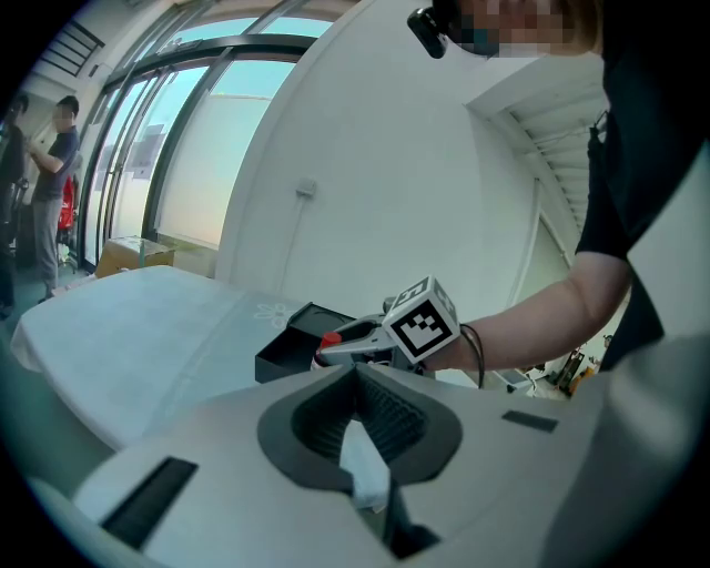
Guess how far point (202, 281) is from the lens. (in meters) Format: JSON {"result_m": 0.510}
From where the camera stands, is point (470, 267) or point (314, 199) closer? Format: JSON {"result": "point (314, 199)"}
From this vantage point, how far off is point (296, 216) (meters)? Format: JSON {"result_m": 0.804}
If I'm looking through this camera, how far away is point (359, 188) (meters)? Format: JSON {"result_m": 0.821}
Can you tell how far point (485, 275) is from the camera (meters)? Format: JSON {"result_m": 1.122}
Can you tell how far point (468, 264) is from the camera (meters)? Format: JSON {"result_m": 1.061}
